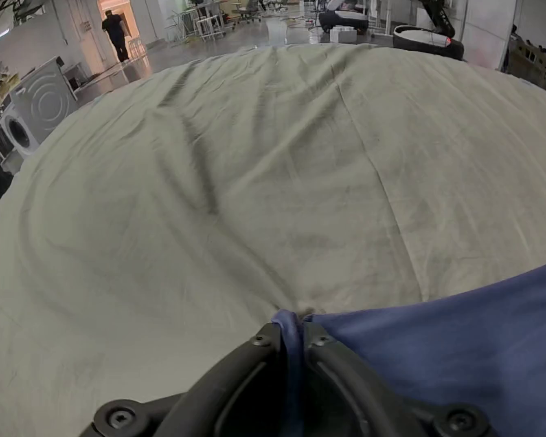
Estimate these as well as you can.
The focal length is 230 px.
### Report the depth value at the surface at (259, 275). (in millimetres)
115 millimetres, roughly.

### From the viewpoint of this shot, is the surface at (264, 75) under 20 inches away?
Yep.

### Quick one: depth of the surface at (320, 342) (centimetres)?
It's about 8.2 centimetres away.

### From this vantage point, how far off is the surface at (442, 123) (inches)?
Maybe 7.2 inches.

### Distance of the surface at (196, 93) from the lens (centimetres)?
29.0 centimetres.

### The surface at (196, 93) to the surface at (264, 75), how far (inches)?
Somewhere around 4.0 inches.

